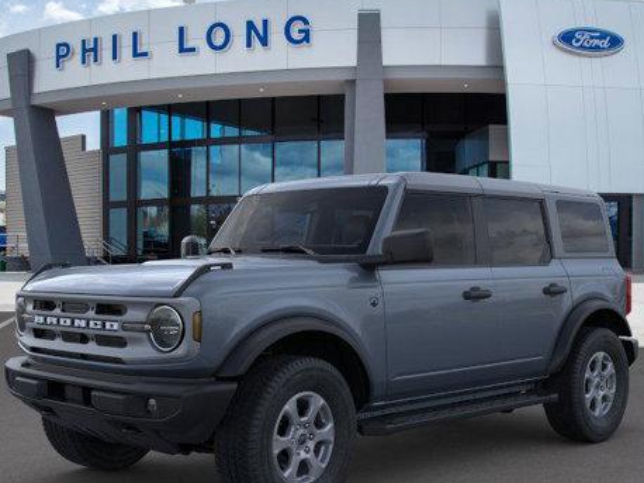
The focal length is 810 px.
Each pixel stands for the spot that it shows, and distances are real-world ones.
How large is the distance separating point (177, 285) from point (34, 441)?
9.17 ft

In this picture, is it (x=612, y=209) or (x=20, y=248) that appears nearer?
(x=612, y=209)

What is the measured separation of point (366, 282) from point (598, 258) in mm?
2671

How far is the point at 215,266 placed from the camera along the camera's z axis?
13.8ft

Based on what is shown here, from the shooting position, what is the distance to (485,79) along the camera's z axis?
26.5 meters

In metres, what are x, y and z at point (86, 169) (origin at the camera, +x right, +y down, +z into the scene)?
(-11.32, -3.44, 38.74)

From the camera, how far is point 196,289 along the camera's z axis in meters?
4.03

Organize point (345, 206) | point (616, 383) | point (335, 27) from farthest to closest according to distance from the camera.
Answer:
1. point (335, 27)
2. point (616, 383)
3. point (345, 206)

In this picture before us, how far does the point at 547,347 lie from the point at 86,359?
3.25m

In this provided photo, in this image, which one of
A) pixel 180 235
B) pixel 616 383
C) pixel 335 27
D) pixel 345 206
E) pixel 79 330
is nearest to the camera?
pixel 79 330

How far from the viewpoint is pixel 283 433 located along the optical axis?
4.27 m

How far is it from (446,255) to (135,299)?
2.16 metres

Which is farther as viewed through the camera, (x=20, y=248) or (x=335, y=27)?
(x=20, y=248)

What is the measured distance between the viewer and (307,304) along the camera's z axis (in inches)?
171

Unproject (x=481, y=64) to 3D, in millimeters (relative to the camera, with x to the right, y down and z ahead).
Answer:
(5131, -5695, 26125)

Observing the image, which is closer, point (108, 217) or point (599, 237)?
point (599, 237)

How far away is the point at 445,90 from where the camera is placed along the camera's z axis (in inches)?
1123

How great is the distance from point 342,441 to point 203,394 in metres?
0.95

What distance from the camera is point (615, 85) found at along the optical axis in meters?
26.4

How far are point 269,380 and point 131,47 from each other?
2538cm

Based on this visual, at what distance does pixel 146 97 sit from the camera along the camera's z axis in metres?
28.9

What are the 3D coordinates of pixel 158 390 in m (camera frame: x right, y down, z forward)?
(-0.80, 0.73, 3.91)

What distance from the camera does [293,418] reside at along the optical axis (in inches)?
167
